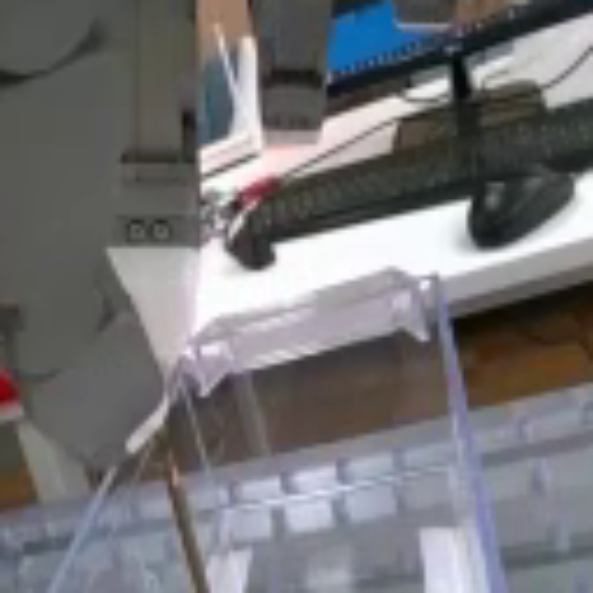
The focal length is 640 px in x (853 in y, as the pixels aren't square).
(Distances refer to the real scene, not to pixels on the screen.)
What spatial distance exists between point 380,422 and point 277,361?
45 mm

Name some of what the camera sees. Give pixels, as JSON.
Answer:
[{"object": "clear container", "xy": [459, 445]}]

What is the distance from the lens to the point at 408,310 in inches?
9.52

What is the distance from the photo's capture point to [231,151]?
124.9 cm

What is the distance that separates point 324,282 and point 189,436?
0.37m

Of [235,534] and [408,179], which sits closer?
[235,534]

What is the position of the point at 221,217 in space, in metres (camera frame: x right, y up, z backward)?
(-0.110, 0.088, -0.926)

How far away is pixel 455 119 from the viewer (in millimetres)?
893

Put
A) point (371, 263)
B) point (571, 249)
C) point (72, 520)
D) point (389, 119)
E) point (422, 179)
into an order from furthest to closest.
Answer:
point (389, 119) → point (422, 179) → point (371, 263) → point (571, 249) → point (72, 520)

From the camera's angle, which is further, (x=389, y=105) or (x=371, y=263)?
(x=389, y=105)

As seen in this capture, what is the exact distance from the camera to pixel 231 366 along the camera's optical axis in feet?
0.87

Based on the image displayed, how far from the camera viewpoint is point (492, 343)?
173.9 centimetres

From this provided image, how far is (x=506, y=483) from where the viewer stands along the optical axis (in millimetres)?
248

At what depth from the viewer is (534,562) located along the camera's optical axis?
23.7 centimetres

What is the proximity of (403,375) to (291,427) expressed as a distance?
1.97 inches

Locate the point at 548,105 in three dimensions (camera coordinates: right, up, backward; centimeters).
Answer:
(33.7, 19.4, -86.6)

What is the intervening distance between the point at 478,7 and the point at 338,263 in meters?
0.38

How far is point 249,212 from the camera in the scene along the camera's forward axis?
85.1cm
